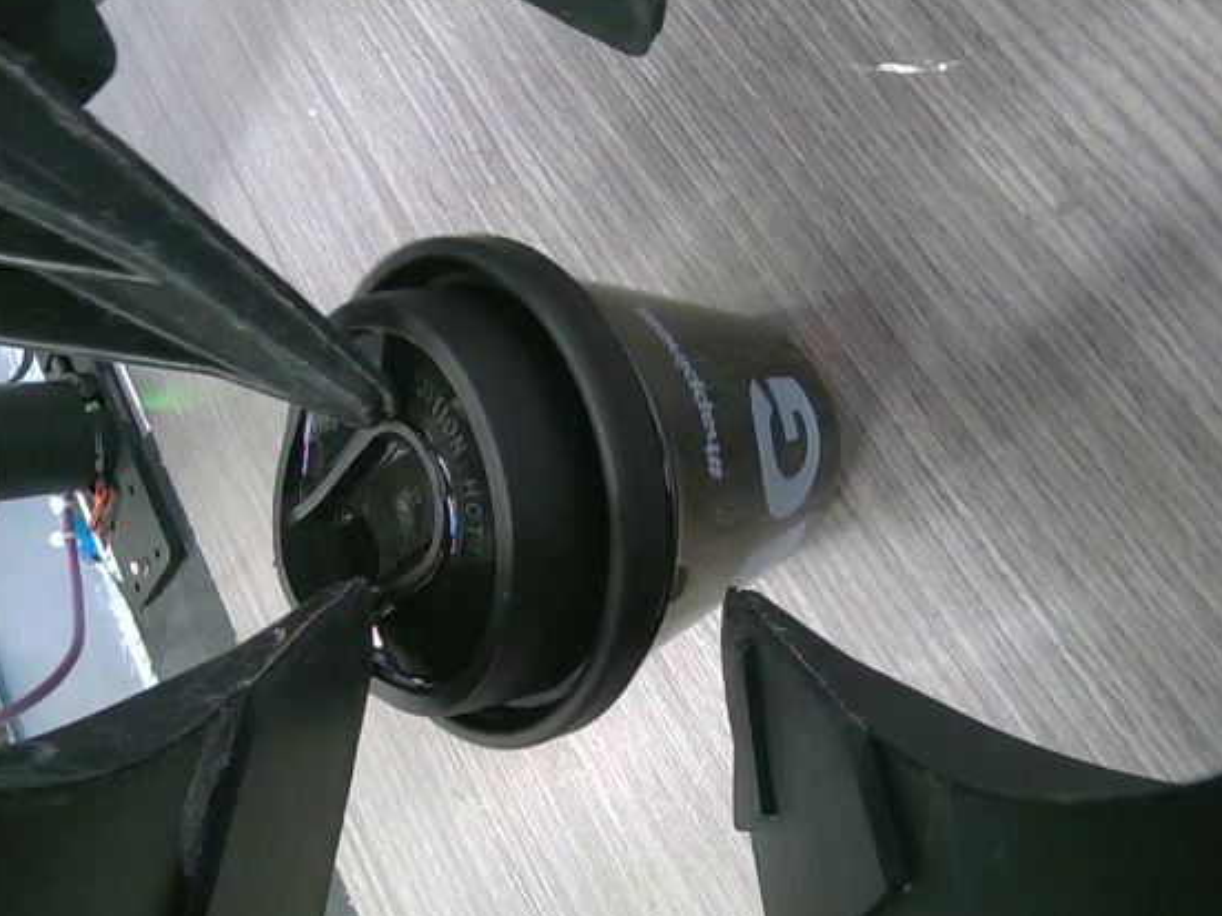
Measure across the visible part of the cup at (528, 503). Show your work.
Actual size ≈ 9.4 cm
Endpoints: (287, 428), (757, 574)
Apparent size = √((757 - 287)² + (574 - 428)²) = 492 px
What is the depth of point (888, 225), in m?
0.190
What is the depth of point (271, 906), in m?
0.098
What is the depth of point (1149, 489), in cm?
16.5
